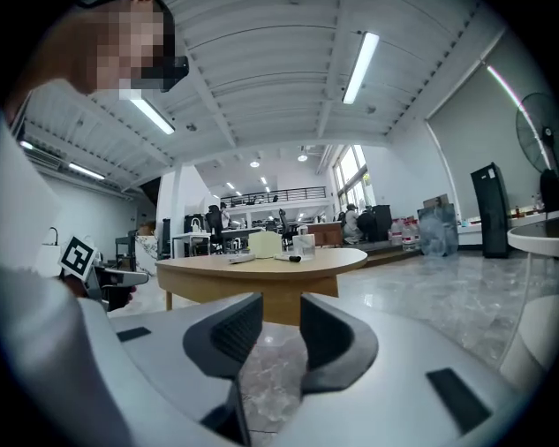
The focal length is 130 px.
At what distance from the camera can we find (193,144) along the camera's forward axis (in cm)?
261.9

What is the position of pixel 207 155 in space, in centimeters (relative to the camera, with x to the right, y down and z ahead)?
(-173.2, -164.3, 281.4)

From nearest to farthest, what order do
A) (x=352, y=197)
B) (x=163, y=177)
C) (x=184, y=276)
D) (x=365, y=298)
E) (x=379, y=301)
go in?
(x=184, y=276)
(x=379, y=301)
(x=365, y=298)
(x=163, y=177)
(x=352, y=197)

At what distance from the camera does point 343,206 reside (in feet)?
18.715

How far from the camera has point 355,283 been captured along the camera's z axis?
1.277 metres

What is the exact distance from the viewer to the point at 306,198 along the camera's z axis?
5829mm

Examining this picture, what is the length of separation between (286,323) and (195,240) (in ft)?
8.455

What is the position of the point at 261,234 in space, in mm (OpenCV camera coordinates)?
(-70, 44, 527)

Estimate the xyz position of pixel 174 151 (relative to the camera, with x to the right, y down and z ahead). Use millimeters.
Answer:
(-2694, -1856, 2662)

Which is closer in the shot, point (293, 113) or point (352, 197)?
point (293, 113)

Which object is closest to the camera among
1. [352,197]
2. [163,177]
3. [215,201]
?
[163,177]

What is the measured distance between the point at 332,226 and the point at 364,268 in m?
0.830

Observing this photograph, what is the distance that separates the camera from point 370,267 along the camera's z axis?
173.5 cm

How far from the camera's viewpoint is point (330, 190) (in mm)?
5700

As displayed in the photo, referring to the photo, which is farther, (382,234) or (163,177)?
(163,177)

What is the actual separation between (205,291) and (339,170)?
6.705 m

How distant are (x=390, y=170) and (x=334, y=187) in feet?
9.538

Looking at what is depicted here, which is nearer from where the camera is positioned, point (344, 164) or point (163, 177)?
point (163, 177)

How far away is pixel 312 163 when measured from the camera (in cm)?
586.3

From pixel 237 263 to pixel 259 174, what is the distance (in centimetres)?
619.4

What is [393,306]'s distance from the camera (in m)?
0.644

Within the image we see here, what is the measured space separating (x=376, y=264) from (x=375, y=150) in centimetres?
354.0

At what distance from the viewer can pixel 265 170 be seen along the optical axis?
5996mm
